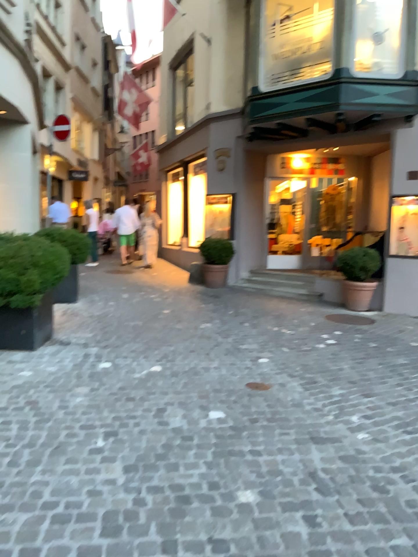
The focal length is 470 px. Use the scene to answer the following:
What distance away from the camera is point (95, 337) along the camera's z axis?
4.97 meters

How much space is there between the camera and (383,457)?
269 cm

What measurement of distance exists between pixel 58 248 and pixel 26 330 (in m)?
0.88

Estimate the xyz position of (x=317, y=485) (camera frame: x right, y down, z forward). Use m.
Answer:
(0.56, 1.09, 2.38)

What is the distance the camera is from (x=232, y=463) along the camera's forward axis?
101 inches

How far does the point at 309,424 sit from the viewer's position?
3119 millimetres

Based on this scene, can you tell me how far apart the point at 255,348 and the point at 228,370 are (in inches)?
33.0

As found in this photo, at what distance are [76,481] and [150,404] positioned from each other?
1.03 meters

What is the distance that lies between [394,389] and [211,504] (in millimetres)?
2304

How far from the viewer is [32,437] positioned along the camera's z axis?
2.75 meters

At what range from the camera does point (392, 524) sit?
6.84 ft

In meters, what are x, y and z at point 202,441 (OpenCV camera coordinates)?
(-0.03, 1.02, 2.80)

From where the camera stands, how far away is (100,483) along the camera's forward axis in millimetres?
2311

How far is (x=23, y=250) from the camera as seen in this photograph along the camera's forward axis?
4.50 metres

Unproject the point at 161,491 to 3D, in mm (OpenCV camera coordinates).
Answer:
(-228, 1066, 2260)

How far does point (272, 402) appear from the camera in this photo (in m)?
3.48

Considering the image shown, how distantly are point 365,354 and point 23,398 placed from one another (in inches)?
133

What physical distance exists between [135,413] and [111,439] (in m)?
0.39
